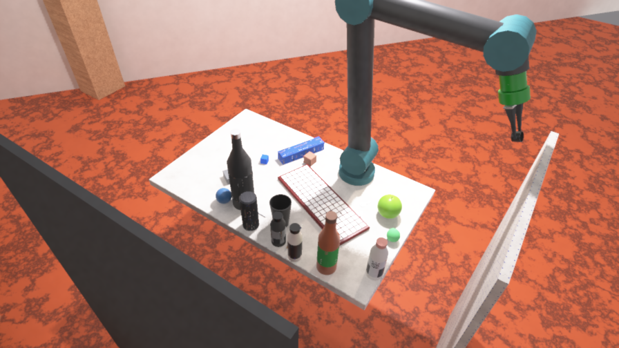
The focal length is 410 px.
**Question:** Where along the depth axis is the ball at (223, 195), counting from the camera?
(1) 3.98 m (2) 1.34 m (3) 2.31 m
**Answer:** 2

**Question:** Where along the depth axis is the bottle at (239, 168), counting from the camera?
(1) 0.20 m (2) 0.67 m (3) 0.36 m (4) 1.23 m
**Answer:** 4

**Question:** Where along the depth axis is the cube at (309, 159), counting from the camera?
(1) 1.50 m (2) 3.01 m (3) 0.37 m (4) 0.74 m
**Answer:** 1

